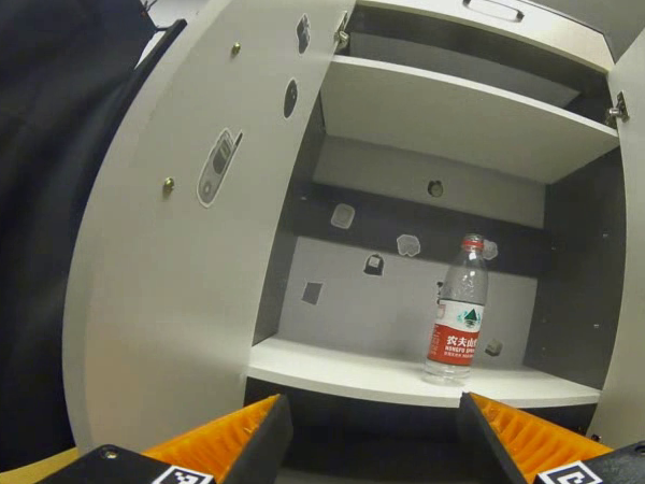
- true distance pixel 287,82 to pixel 391,392: 41 centimeters.
- true distance pixel 593,113 to pixel 288,217: 59 centimeters.
- true distance pixel 489,227 to pixel 397,321: 29 centimeters.
- pixel 287,82 range from camera: 29 centimeters.
